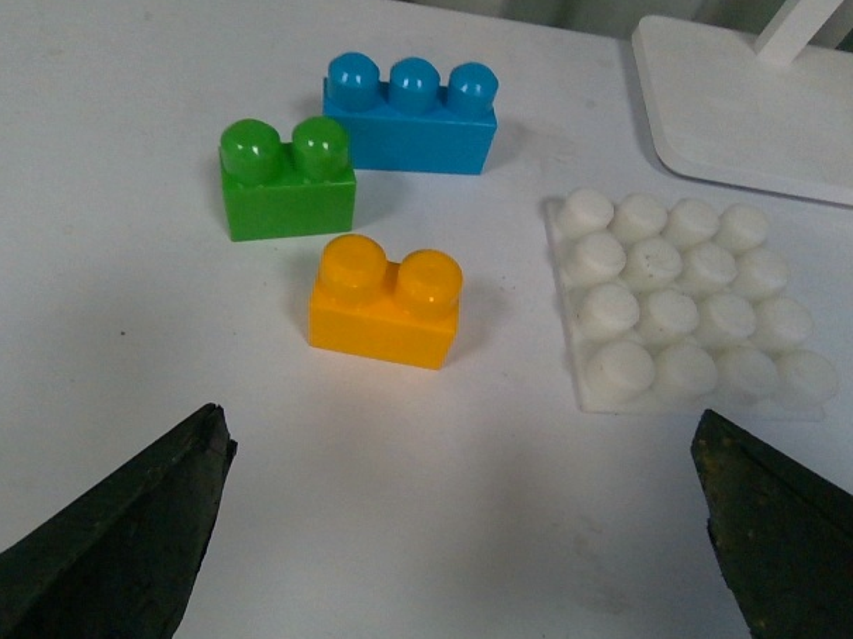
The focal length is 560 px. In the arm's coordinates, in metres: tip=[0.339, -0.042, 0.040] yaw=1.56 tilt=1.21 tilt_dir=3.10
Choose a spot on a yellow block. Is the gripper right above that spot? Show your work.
Yellow block: pixel (384, 300)
Spot straight below the gripper: (384, 608)
Offset right in the picture ≈ -0.008 m
Offset up in the picture ≈ 0.106 m
Picture right, in the arm's axes = (cos(yaw), sin(yaw)) = (cos(1.56), sin(1.56)) = (0.011, 1.000)
Picture up, in the arm's axes = (-sin(yaw), cos(yaw)) = (-1.000, 0.011)
Move = offset right · picture right + offset up · picture up = -0.008 · (0.011, 1.000) + 0.106 · (-1.000, 0.011) = (-0.106, -0.007) m
Goal = tip + move = (0.339, -0.042) + (-0.106, -0.007) = (0.233, -0.049) m
Distance to move = √((-0.106)² + (-0.007)²) = 0.106 m
Lined up (within 0.02 m)? 0.106 ≥ 0.02, so no
